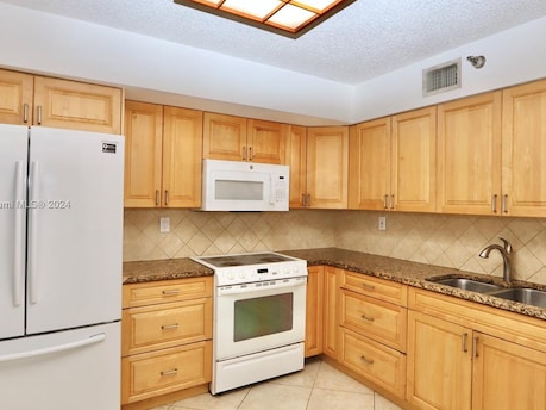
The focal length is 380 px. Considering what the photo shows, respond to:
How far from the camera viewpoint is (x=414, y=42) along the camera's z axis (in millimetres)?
2355

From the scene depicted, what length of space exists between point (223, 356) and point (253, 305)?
1.31 feet

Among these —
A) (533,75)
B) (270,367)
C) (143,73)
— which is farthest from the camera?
(270,367)

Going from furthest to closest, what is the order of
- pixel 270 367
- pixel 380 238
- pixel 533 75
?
pixel 380 238 > pixel 270 367 > pixel 533 75

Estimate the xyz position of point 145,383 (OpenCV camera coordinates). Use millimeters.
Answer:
(-810, 1142, 2494)

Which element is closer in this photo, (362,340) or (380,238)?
(362,340)

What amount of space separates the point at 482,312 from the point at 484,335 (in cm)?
12

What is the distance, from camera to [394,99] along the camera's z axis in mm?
2857

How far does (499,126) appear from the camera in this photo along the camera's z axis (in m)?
2.18

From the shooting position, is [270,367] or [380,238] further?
[380,238]

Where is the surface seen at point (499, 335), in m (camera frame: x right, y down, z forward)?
(1.17, 0.67, 1.87)

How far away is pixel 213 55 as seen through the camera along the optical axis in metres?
2.64

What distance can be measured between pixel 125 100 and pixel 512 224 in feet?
8.95

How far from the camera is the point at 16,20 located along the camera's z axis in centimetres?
210

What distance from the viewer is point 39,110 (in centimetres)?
220

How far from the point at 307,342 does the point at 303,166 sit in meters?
1.50

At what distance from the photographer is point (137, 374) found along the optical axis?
97.2 inches

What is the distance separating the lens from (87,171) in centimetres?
211

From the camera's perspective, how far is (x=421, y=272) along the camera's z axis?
262 centimetres

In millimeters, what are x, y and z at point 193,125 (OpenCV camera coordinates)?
(-590, -594, 2888)

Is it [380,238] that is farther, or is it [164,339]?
[380,238]

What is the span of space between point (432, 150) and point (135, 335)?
7.61 ft

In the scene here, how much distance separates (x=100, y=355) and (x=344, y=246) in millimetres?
2407
